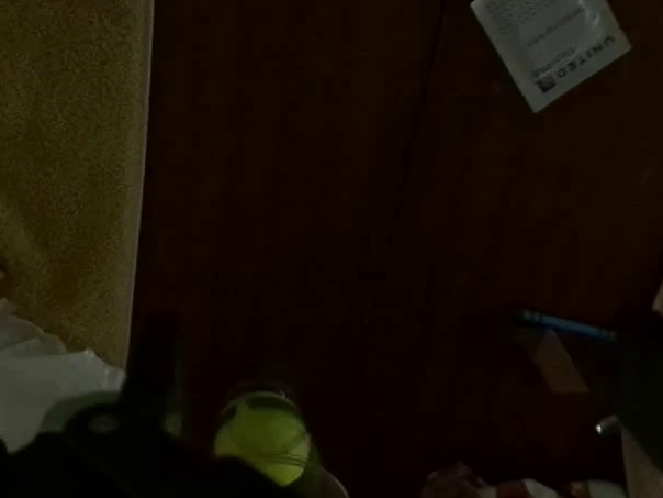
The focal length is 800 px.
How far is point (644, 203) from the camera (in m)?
0.518
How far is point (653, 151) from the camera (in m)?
0.501
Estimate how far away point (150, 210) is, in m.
0.498
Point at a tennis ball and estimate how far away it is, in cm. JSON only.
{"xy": [261, 434], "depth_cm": 49.6}
